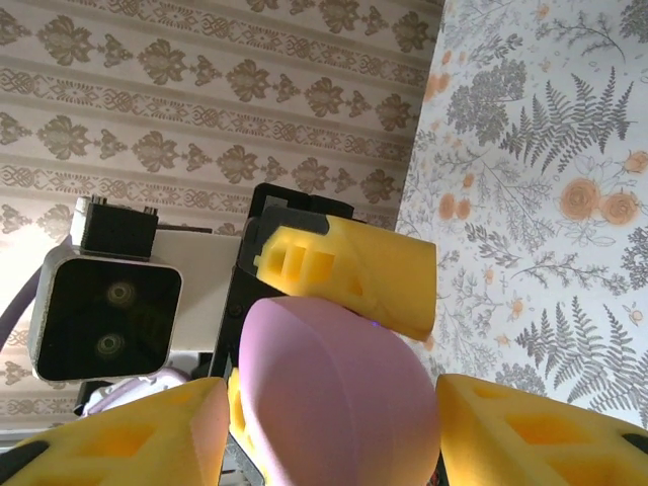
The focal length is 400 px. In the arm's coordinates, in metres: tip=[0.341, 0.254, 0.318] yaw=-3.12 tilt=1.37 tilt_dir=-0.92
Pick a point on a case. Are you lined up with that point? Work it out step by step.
Case: pixel (339, 396)
Where the gripper would land if lowered straight down: (331, 393)
Gap right in the image ≈ 0.015 m
Gap up in the image ≈ -0.002 m
Image right, in the arm's axes = (cos(yaw), sin(yaw)) = (cos(-3.12), sin(-3.12)) = (-1.000, -0.022)
Image up, in the arm's axes = (-sin(yaw), cos(yaw)) = (0.022, -1.000)
Move = gap right * image right + gap up * image up = 0.015 * (-1.000, -0.022) + (-0.002) * (0.022, -1.000) = (-0.015, 0.002) m
Goal = tip + move = (0.341, 0.254) + (-0.015, 0.002) = (0.326, 0.256) m
Length of the move = sqrt((-0.015)^2 + 0.002^2) = 0.015 m
Lined up (within 0.02 m)? 0.015 < 0.02, so yes
